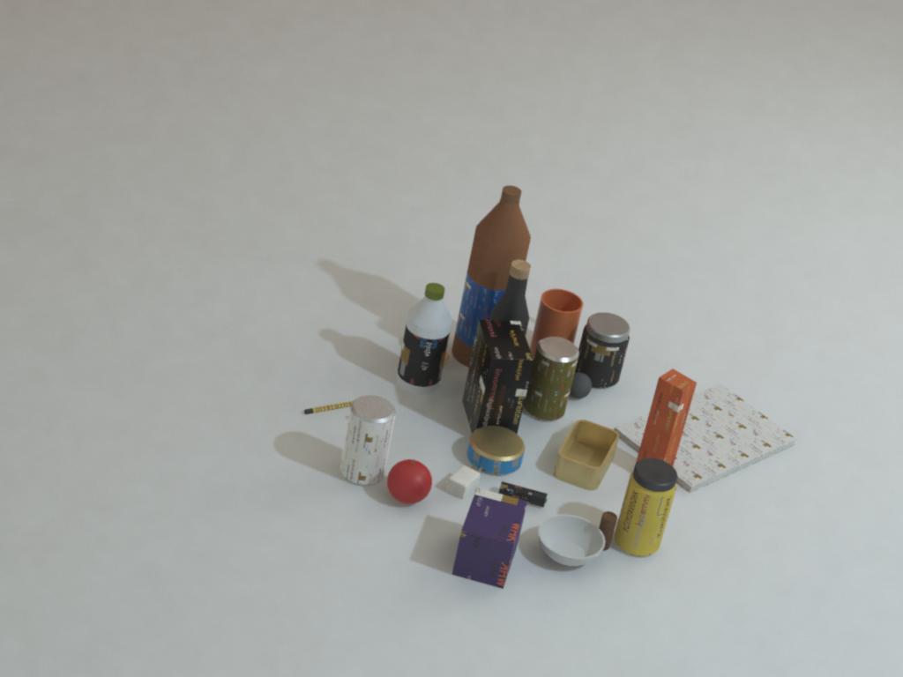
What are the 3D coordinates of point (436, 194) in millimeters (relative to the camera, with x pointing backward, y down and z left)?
(-3686, -264, 27)

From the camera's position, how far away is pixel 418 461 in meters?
2.922

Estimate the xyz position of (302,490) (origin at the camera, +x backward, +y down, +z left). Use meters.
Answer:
(-2.914, 0.220, 0.215)

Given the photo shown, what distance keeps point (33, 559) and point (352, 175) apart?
1.217 metres

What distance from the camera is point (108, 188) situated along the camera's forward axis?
11.539ft

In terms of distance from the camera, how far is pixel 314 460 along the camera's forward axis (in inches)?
117.16

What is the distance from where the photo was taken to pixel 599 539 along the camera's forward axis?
2.889 meters

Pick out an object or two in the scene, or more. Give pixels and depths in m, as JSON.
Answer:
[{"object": "tray", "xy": [585, 455], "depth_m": 3.091}, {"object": "jar", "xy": [645, 507], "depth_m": 2.858}]

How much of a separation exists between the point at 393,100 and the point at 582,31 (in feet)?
1.985

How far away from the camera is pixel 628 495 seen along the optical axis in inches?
113.17

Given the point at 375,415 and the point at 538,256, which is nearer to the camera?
the point at 375,415

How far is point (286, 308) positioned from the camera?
3295mm

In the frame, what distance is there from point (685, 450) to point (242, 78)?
51.54 inches

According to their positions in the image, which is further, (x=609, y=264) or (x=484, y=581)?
(x=609, y=264)

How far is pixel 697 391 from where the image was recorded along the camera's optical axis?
329.1 centimetres

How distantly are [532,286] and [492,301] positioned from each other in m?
0.322

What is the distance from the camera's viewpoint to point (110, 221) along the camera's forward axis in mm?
3428

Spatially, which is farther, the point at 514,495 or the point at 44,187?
the point at 44,187
